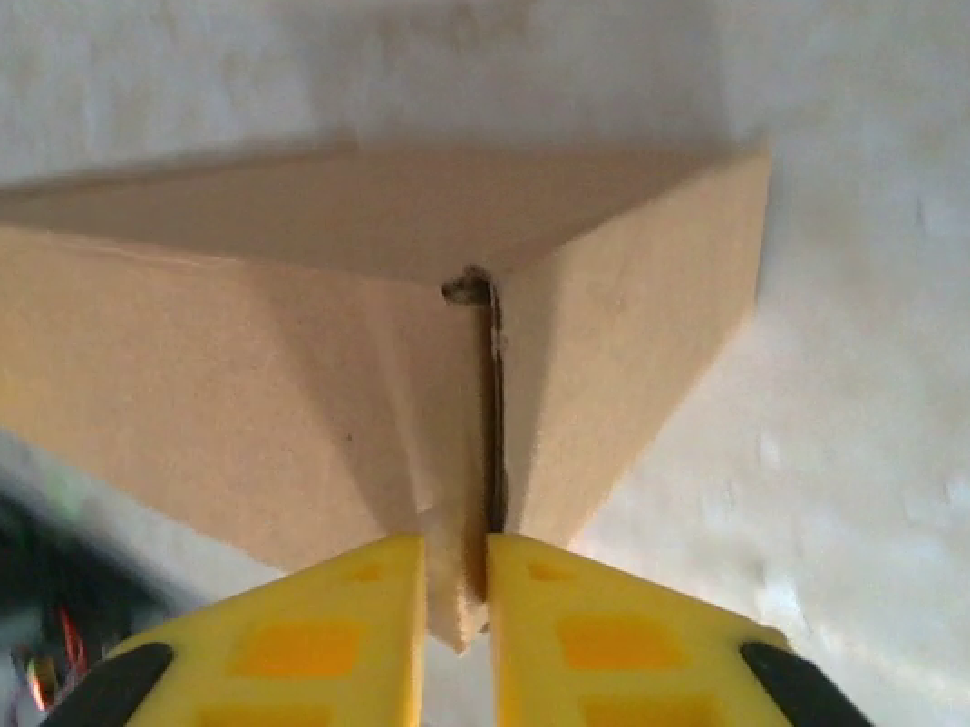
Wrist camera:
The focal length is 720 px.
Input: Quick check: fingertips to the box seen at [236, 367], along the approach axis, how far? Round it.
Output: 1 inch.
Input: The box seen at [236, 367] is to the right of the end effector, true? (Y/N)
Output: N.
